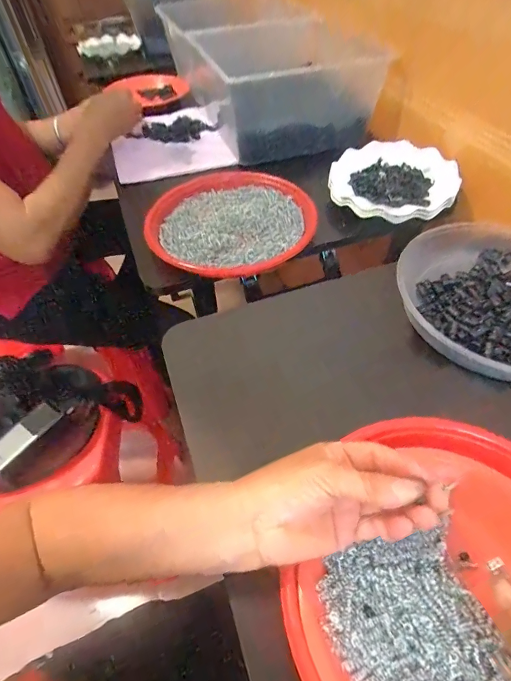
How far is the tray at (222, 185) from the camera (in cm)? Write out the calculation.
Opposite edges: (144, 224), (318, 224)
Real size ≈ 25.3 cm
Size in the image = 318 - 144 = 174 px
Focal length ≈ 390 px
Distance = focal length · real size / size in the image = 390 · 25.3 / 174 = 56.7 cm
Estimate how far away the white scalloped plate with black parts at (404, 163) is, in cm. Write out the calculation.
Opposite edges: (329, 169), (458, 193)
Real size ≈ 20.1 cm
Size in the image = √((458 - 329)² + (193 - 169)²) = 131 px
Distance = focal length · real size / size in the image = 390 · 20.1 / 131 = 59.8 cm
